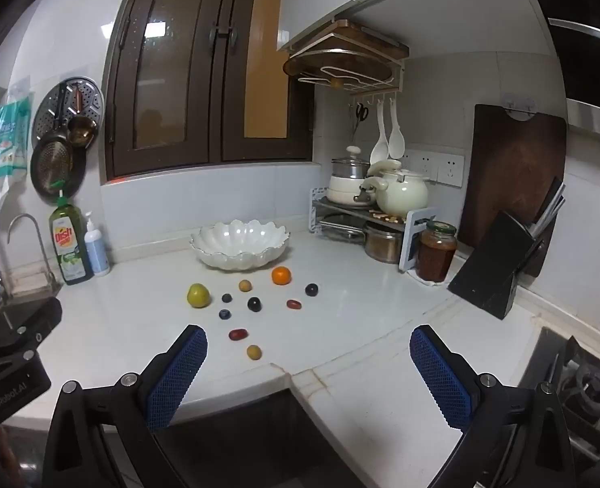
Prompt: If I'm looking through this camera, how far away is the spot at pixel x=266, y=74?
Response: Its depth is about 758 millimetres.

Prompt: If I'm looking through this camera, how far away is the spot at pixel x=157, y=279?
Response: Its depth is about 565 millimetres.

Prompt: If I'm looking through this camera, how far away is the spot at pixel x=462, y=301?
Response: Its depth is about 487 millimetres.

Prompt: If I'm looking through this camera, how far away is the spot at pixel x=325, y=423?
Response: Its depth is about 246 millimetres.

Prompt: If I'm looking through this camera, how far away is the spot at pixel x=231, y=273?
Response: Its depth is about 614 millimetres.

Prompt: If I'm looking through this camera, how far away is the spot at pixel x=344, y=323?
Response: Its depth is about 441 millimetres.

